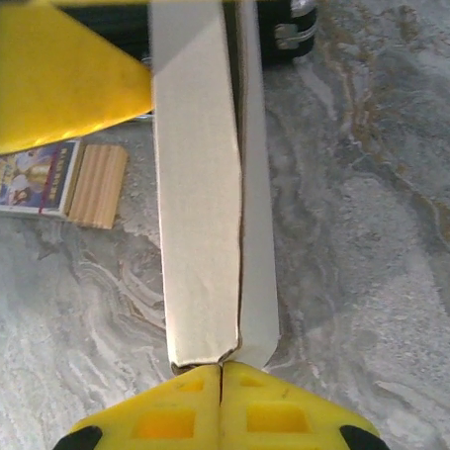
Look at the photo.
> Where in 3D space is the small colourfully printed card, relative to the camera? Use the camera axes x right, y down, z forward and give the answer in centimetres.
(-14.5, -4.4, 28.7)
